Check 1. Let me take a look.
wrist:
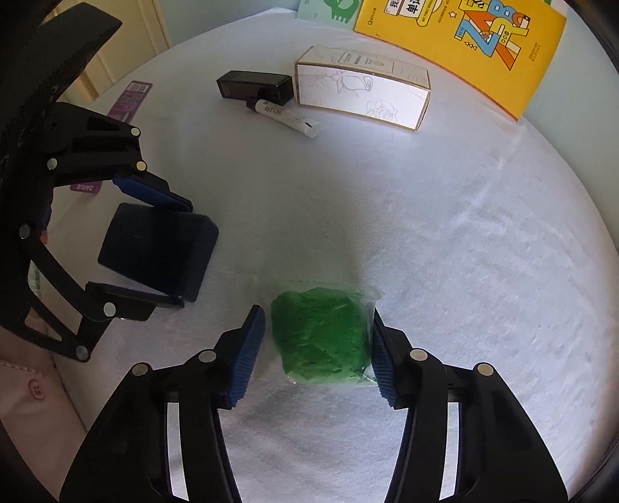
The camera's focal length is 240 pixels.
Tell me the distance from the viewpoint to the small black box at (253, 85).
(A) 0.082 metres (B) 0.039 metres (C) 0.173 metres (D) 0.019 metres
(C)
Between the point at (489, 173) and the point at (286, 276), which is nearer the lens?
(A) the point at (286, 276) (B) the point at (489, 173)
(A)
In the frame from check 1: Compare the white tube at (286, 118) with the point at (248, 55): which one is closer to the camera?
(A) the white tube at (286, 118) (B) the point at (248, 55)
(A)
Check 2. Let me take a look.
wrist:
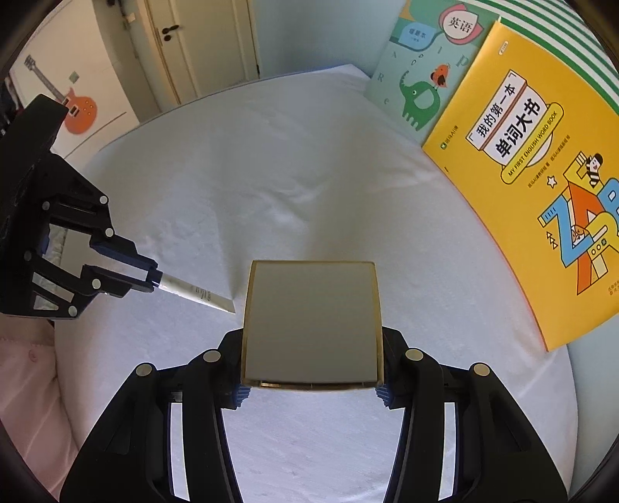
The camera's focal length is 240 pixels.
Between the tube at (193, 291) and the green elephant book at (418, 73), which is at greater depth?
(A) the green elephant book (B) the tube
(A)
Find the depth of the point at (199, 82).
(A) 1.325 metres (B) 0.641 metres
(A)
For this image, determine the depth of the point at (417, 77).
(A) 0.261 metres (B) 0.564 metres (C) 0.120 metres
(A)
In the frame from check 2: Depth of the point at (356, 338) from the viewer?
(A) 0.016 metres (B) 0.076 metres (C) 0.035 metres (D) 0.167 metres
(B)
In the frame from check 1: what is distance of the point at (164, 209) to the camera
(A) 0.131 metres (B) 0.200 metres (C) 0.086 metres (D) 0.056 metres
(A)
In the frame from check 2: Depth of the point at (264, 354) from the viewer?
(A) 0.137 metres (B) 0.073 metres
(B)
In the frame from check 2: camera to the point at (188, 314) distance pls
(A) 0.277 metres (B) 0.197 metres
(B)
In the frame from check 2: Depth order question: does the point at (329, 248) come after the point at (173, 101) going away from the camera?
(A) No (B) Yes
(A)
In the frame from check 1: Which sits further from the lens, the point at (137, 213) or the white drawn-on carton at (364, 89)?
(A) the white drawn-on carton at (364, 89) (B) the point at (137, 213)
(A)
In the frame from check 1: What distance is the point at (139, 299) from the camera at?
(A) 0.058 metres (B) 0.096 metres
(B)
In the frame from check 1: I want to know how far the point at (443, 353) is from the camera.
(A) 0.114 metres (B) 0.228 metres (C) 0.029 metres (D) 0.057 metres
(A)
